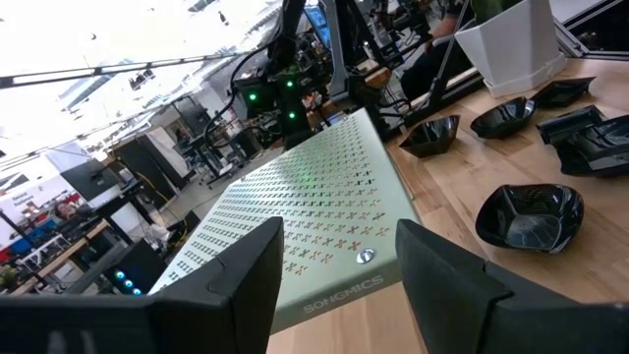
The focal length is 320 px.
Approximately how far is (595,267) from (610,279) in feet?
0.045

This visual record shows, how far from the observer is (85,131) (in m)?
4.040

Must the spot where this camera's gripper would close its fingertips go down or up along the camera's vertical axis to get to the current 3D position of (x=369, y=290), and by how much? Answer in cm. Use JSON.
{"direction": "down", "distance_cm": 3.7}

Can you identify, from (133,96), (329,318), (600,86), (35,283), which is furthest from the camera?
(133,96)

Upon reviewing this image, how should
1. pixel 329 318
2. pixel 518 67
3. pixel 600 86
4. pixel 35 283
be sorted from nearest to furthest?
pixel 329 318 < pixel 600 86 < pixel 518 67 < pixel 35 283

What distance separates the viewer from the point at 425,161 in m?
0.549

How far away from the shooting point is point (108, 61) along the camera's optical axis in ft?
12.924

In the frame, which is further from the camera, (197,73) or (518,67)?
(197,73)

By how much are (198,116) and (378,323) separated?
4532mm

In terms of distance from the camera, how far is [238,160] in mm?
4028

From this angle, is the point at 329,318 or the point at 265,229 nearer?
the point at 265,229

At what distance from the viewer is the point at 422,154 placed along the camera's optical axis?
563 mm

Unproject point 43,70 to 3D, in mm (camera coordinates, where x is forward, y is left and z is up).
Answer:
(3516, 3053, 1213)

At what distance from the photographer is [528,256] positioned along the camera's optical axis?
286 mm

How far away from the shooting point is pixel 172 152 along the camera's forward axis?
4098mm

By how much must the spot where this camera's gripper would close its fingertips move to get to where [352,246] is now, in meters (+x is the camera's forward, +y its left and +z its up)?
(0.070, -0.010, -0.019)

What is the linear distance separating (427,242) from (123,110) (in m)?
5.048

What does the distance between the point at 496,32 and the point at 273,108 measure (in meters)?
0.403

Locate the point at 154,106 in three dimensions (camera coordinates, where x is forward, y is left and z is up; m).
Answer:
(4.425, 2.269, 1.010)

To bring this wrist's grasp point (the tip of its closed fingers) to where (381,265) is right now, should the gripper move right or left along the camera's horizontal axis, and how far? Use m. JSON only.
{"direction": "right", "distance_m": 0.021}

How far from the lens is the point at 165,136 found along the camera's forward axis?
13.578ft

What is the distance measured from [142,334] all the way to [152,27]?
16.166ft

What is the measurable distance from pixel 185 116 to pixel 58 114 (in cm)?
147.2

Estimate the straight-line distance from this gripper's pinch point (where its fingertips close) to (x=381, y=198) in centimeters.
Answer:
10.3

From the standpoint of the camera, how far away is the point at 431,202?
0.438 m

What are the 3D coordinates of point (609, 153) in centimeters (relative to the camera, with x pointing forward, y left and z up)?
(29.5, -27.4, 2.3)

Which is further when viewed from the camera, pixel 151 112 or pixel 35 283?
pixel 151 112
